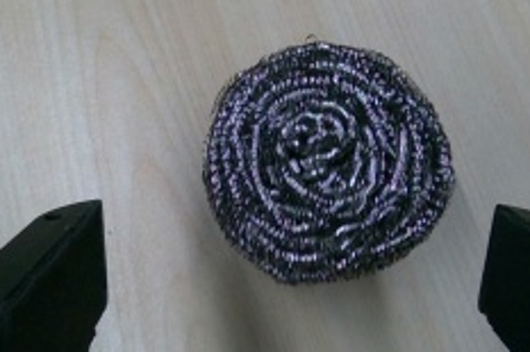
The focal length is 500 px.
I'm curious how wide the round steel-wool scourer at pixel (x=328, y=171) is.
6 cm

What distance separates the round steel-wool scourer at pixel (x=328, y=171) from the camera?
11 cm

